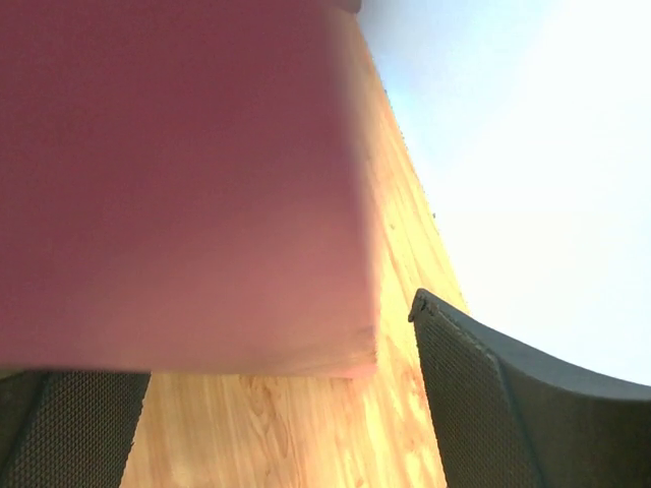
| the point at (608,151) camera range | 50 cm |
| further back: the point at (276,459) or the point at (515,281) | The point at (515,281) |
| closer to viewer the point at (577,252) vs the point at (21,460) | The point at (21,460) |
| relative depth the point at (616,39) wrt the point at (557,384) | 42 cm |
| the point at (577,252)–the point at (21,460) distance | 56 cm |
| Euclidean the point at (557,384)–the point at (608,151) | 52 cm |
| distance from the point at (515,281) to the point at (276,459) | 39 cm |
